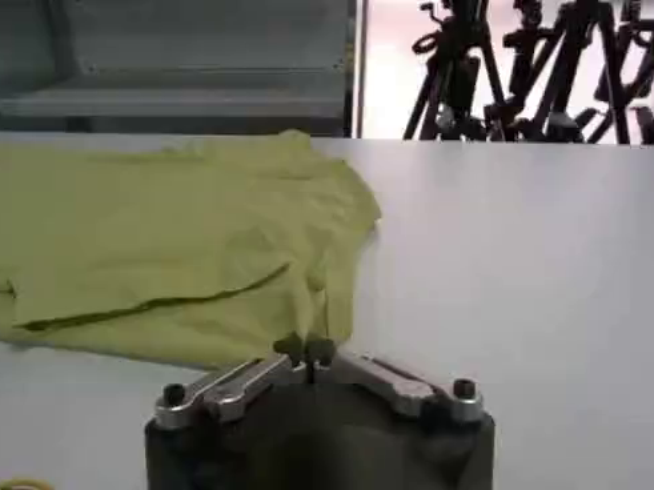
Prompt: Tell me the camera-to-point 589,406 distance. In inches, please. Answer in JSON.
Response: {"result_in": 8.0}

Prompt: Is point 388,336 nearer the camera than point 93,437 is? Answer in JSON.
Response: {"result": false}

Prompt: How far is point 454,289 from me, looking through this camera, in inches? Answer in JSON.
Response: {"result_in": 11.0}

